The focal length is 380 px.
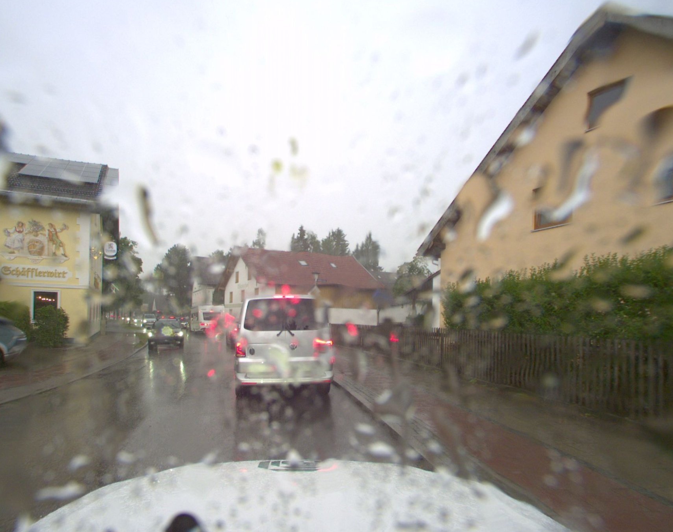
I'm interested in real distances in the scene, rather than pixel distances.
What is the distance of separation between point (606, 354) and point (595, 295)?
829 millimetres

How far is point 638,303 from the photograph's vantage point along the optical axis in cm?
547

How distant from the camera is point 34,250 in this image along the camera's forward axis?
16.2 metres

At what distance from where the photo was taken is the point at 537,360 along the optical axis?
698 cm

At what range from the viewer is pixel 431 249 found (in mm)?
15400

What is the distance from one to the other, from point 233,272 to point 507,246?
1469 inches

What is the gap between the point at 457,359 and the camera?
30.4 feet

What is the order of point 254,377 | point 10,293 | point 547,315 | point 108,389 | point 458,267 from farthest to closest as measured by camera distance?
point 10,293 → point 458,267 → point 108,389 → point 547,315 → point 254,377

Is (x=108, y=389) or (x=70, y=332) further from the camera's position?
(x=70, y=332)

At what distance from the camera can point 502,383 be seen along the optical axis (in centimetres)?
755

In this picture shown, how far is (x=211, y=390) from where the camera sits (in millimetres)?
6130

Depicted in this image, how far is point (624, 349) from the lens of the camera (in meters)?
5.36

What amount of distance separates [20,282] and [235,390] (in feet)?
52.3

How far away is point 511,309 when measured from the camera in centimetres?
766

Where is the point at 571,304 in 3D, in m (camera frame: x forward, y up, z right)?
(6.39, -0.64, 3.51)

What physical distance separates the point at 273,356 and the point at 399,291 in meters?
29.3

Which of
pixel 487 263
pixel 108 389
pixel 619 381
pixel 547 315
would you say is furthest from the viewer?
pixel 487 263

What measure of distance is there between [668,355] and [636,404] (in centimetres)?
75

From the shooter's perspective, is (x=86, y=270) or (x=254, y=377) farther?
(x=86, y=270)

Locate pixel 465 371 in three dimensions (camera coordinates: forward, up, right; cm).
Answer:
(875, -234, 279)

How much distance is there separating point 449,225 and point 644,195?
217 inches

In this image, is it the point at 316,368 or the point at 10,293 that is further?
the point at 10,293

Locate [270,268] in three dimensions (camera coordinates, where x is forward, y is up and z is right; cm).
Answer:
(4030, -36, -729)
